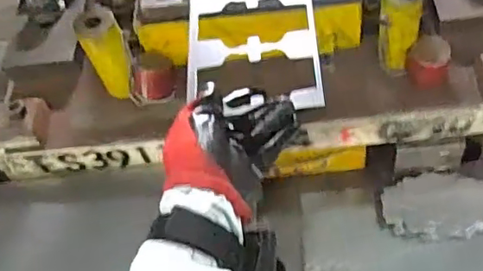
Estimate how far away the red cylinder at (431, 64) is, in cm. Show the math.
Edge pixels: (425, 33), (425, 88)
Real size ≈ 5.6 cm
Size in the image = 88 − 33 = 55 px
Focal length ≈ 560 px
Distance from the camera = focal length × real size ÷ size in the image = 560 × 5.6 ÷ 55 = 57.0 cm
